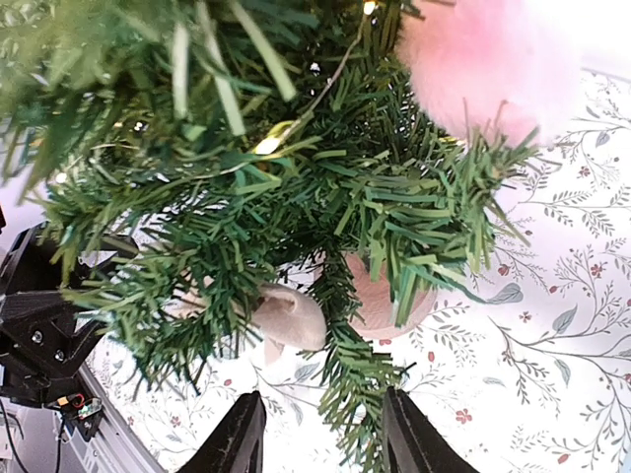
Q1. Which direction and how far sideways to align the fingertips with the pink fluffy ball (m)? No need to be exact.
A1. right: 0.04

